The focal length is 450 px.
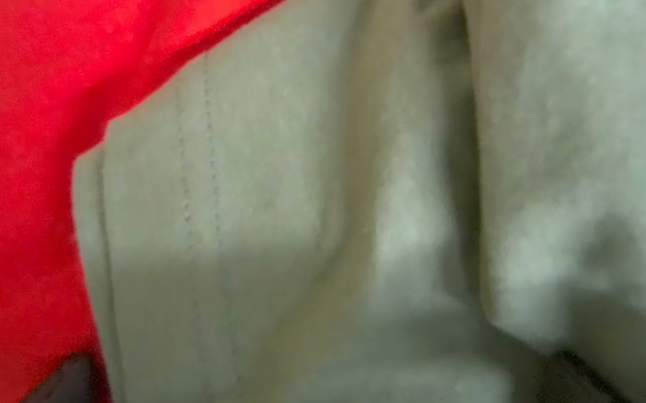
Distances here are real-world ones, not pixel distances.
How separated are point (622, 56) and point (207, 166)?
78mm

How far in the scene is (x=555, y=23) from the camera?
0.229 feet

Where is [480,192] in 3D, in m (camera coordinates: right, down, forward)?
(0.032, -0.002, 0.094)

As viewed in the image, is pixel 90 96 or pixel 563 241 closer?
pixel 563 241

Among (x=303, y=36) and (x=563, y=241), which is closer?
(x=563, y=241)

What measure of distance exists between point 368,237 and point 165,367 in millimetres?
48

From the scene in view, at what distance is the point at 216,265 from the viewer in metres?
0.10

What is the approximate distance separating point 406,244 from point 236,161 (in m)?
0.04

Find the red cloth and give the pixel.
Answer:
[24,41]

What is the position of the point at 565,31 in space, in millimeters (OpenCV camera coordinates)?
(39, -26, 70)

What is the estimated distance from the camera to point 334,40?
0.335 ft

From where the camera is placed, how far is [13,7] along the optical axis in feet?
0.38

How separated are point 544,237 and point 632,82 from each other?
0.03 metres

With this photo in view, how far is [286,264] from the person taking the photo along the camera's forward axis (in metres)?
0.10

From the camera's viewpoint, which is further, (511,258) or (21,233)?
(21,233)

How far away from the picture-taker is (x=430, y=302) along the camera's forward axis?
94 mm

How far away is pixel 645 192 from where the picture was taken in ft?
0.24

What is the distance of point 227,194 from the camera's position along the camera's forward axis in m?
0.10
